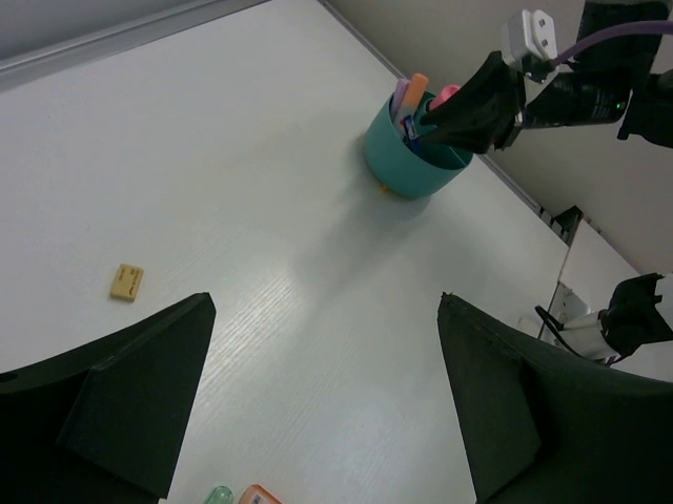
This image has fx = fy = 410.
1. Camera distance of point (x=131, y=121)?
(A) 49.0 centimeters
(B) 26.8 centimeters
(A)
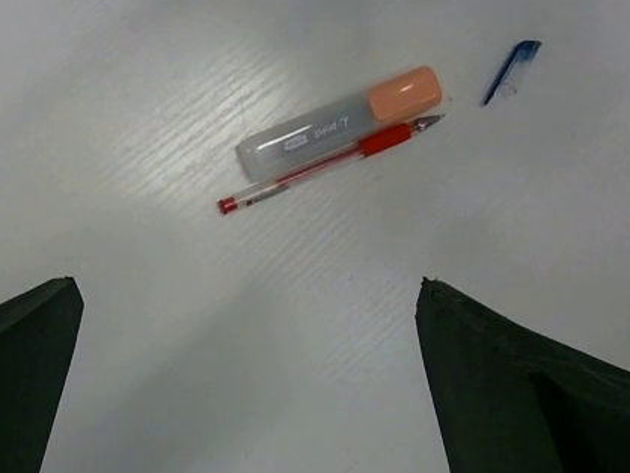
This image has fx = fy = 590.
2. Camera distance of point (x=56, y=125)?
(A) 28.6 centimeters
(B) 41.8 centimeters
(A)
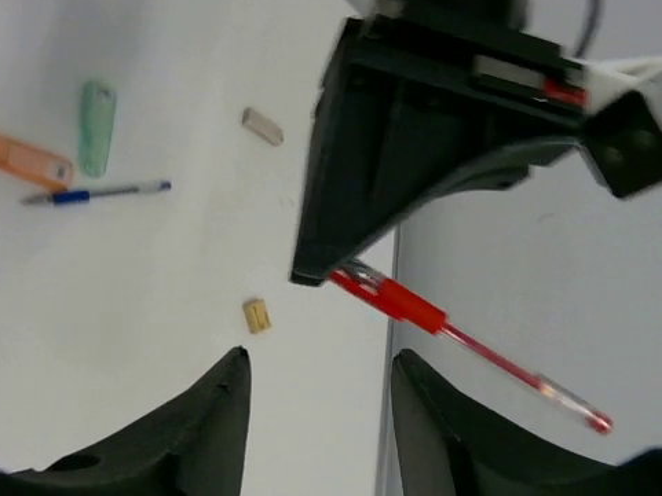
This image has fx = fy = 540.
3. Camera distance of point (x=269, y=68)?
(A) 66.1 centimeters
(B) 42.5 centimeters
(A)
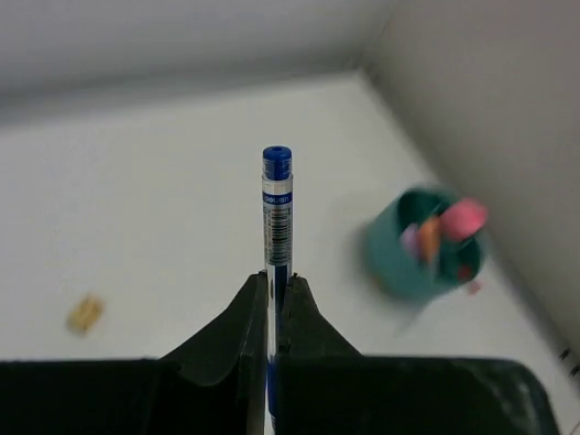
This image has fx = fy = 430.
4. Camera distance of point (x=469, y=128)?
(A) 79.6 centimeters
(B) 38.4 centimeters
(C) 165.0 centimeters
(A)
